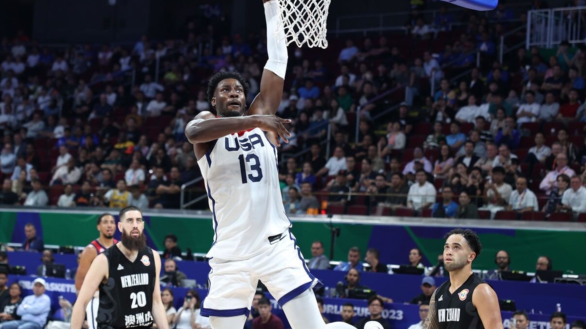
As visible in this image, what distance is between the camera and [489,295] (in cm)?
621

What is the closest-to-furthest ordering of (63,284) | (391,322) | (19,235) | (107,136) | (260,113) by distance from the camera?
(260,113) < (391,322) < (63,284) < (19,235) < (107,136)

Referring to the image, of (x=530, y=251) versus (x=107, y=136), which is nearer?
(x=530, y=251)

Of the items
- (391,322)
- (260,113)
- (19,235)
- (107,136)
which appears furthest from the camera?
(107,136)

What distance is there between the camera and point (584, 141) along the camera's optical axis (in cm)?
1530

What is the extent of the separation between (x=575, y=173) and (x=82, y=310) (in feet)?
29.9

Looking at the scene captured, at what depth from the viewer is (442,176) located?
15.4 m

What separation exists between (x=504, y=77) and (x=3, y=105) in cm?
1308

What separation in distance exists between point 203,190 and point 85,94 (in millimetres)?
8524

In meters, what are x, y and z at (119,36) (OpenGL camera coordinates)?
(-5.28, 3.89, -30.14)

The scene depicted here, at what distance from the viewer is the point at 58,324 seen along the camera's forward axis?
13541 millimetres

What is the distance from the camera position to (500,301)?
1153 centimetres

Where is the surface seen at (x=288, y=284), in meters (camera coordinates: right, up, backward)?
(-0.02, -0.66, -5.53)

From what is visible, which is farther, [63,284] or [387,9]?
[387,9]

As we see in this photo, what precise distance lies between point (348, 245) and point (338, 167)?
2.36m

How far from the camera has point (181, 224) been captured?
16.2m

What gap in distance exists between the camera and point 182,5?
98.4ft

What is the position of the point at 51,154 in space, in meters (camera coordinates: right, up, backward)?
(-5.28, 0.21, -21.66)

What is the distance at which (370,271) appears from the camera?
13115 mm

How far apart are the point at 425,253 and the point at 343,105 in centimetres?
588

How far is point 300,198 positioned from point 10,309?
465cm

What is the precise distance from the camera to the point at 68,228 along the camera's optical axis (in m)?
17.5
